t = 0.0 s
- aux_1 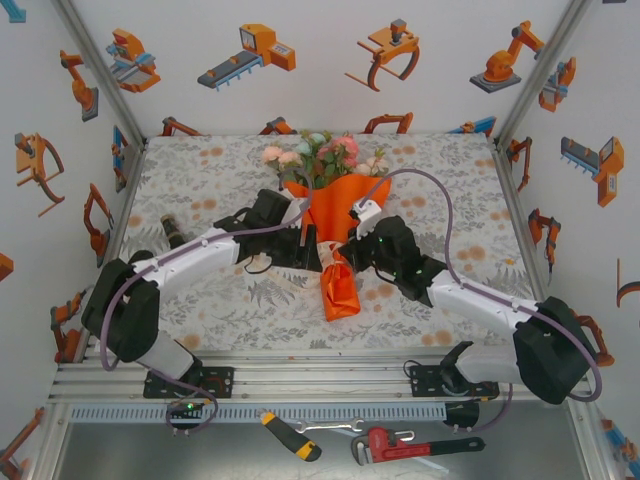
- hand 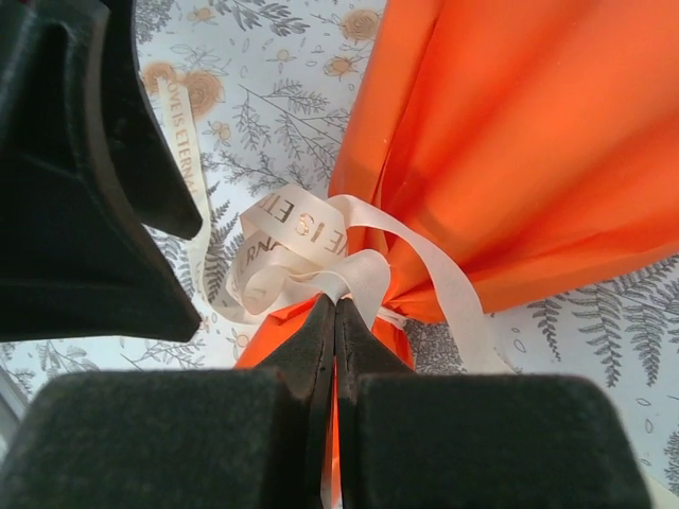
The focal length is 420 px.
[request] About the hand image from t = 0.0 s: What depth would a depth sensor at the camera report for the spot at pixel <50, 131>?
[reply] 9.8 centimeters
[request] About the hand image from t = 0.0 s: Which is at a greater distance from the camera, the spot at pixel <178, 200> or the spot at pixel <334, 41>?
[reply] the spot at pixel <334, 41>
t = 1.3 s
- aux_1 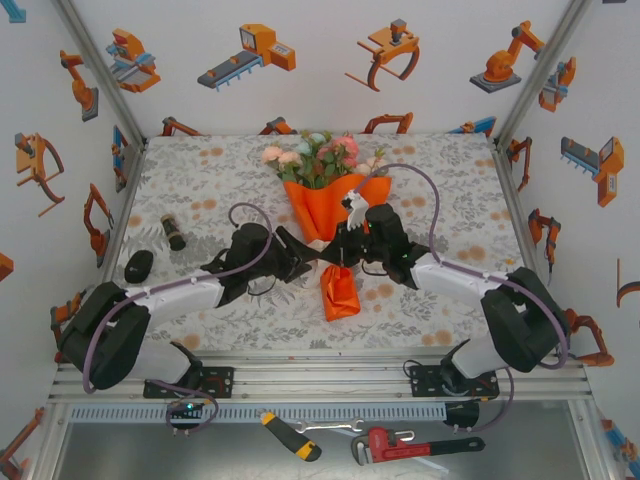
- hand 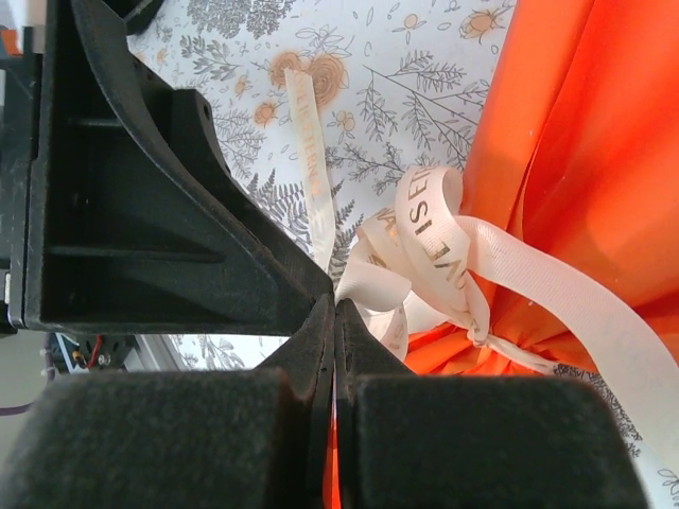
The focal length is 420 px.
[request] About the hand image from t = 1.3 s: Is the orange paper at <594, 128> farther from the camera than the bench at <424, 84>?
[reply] no
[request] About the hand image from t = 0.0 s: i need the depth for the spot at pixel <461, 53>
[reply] 22.6 centimeters
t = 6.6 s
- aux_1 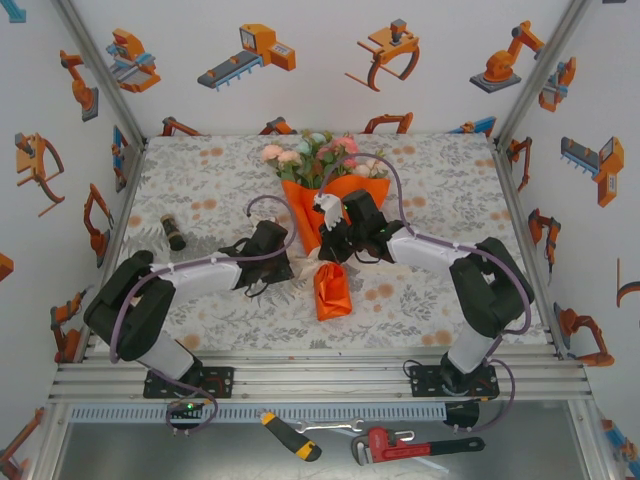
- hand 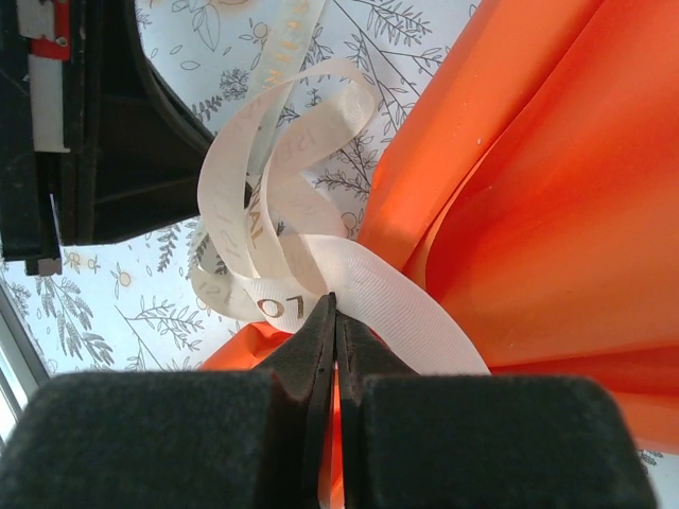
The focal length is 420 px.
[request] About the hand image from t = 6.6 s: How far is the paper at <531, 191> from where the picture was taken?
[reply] 17.7 centimeters
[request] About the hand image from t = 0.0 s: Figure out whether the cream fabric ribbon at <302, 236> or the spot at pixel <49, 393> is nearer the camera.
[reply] the spot at pixel <49, 393>
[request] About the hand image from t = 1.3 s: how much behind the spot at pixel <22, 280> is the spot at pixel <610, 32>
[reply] 8.3 centimeters
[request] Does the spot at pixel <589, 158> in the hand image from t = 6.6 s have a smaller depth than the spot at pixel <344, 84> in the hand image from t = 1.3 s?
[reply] yes
